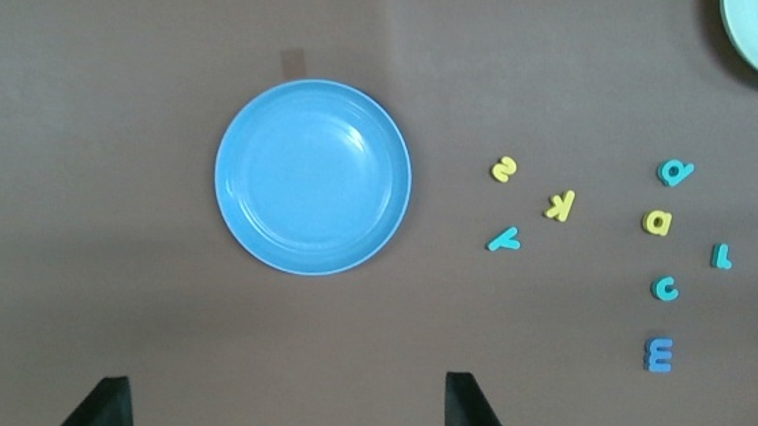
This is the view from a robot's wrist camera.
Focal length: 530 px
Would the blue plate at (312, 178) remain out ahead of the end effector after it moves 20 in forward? No.
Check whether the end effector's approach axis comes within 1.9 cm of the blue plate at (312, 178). No.
